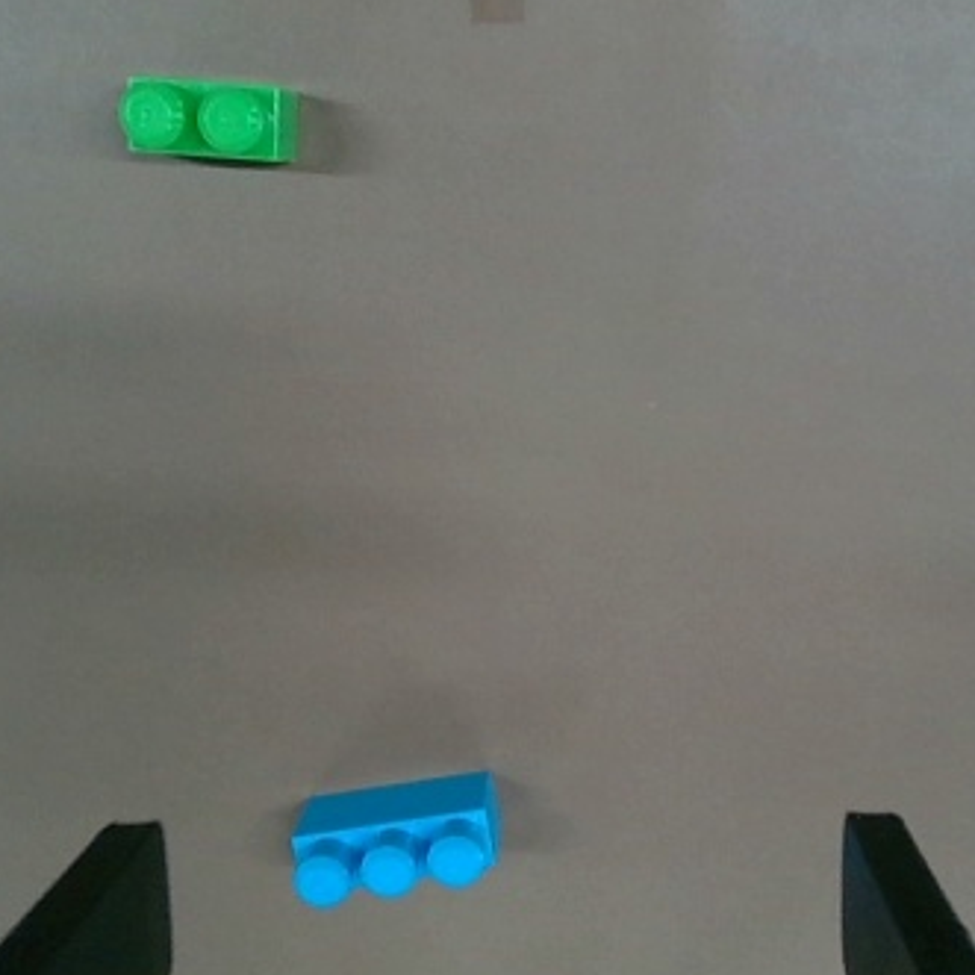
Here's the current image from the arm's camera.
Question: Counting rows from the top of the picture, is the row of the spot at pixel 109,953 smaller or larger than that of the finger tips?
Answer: larger

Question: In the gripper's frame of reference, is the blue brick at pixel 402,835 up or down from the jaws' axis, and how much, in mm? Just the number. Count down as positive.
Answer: 175

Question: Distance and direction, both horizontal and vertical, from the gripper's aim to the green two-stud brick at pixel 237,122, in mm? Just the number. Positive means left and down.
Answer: (133, -152)

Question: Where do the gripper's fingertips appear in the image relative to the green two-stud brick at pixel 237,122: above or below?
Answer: below

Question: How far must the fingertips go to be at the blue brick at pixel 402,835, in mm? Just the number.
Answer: 413

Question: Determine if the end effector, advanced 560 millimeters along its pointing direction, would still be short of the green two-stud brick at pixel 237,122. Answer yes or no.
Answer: no

